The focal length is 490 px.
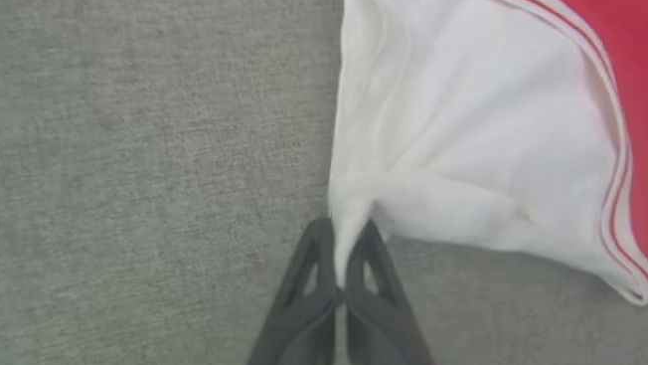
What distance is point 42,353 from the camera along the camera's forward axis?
0.133 meters

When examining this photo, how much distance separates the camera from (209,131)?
152 millimetres

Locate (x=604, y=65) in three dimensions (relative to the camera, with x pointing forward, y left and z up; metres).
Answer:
(0.164, -0.098, 0.041)

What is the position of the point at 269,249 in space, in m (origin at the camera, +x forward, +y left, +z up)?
(0.146, 0.016, -0.020)

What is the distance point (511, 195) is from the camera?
14.2cm

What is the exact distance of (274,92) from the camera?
0.157 m

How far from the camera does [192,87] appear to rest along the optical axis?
0.508 feet

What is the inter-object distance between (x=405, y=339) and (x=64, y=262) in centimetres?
10.8

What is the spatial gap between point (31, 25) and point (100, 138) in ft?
0.143

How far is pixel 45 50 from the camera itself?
0.153m

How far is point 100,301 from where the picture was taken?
0.450 feet

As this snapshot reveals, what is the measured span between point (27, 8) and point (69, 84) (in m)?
0.030

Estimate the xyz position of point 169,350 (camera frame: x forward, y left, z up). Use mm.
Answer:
(136, 42, -46)

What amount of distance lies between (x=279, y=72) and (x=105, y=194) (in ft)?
0.209

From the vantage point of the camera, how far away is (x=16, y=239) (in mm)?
139

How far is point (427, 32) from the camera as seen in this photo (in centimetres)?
15.2

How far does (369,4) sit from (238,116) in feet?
0.170

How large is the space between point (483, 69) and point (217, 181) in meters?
0.089
